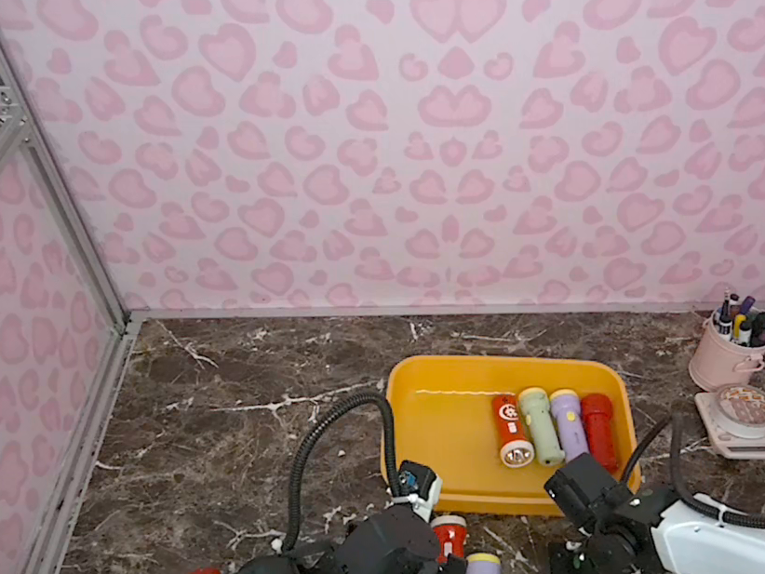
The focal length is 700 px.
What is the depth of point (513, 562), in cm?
93.3
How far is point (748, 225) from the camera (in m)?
1.143
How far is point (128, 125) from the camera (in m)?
0.992
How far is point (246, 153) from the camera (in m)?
1.033
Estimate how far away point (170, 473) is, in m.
1.029
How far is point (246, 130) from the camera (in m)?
1.005
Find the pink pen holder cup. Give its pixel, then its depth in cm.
(720, 364), 105.3 cm
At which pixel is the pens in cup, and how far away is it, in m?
(738, 320), 1.021 m
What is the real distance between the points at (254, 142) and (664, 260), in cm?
70.1
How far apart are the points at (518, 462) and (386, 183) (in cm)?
47.0
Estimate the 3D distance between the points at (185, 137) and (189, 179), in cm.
7.5
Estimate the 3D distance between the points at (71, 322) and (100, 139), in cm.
30.7
